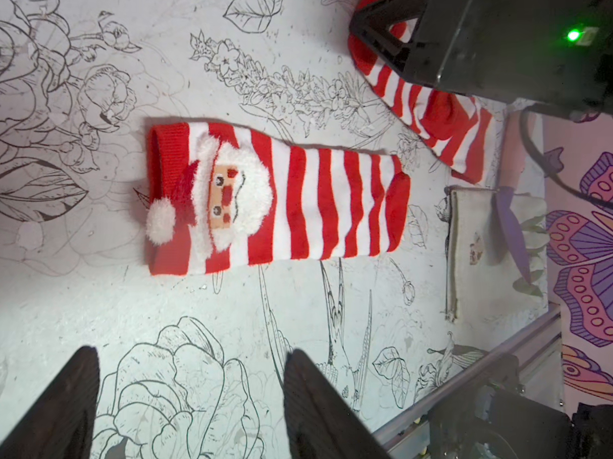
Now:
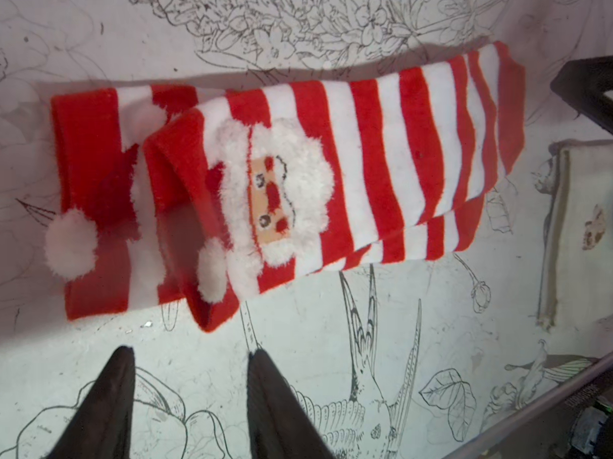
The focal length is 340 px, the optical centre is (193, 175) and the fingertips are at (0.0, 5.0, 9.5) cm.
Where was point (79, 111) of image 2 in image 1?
[169, 134]
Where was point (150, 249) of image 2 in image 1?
[202, 232]
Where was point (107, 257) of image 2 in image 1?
[179, 234]
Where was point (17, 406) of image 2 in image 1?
[120, 340]
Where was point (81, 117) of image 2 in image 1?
[170, 137]
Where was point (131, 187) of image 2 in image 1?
[192, 189]
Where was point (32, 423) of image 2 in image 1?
[127, 354]
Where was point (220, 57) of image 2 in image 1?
[252, 108]
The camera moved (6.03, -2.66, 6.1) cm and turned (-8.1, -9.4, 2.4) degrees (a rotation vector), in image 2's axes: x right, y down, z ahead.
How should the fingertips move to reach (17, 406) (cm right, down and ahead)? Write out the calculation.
Match in image 1: (120, 340)
Lens distortion: small
Corrected for the turn = (120, 340) rotated by (8.1, 9.4, -2.4) degrees = (185, 283)
Shift in x = 185 − 17 = 168 px
Pixels from centre = 185 − 193 = -8 px
Depth = (focal length × move right − pixels from centre × move ahead) ÷ shift = (340 × 6.03 − (-8) × 6.1) ÷ 168 = (2050.2 − (-48.8)) ÷ 168 = 2099 ÷ 168 = 12.5 cm
Right of the camera ≈ -6.4 cm
Down from the camera ≈ 8.0 cm
From the fingertips = (right, down, depth) − fingertips = (-6.4, 8.0, 12.5) − (0.0, 5.0, 9.5) = (-6.4, 3.0, 3.0) cm
Is that point where the fingertips would close? no
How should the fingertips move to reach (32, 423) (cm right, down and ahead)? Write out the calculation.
Match in image 1: (127, 354)
Lens distortion: small
Corrected for the turn = (127, 354) rotated by (8.1, 9.4, -2.4) degrees = (192, 295)
Shift in x = 192 − 32 = 160 px
Pixels from centre = 192 − 193 = -1 px
Depth = (focal length × move right − pixels from centre × move ahead) ÷ shift = (340 × 6.03 − (-1) × 6.1) ÷ 160 = (2050.2 − (-6.1)) ÷ 160 = 2056.3 ÷ 160 = 12.9 cm
Right of the camera ≈ -6.1 cm
Down from the camera ≈ 8.8 cm
From the fingertips = (right, down, depth) − fingertips = (-6.1, 8.8, 12.9) − (0.0, 5.0, 9.5) = (-6.1, 3.8, 3.4) cm
Is that point where the fingertips would close? no
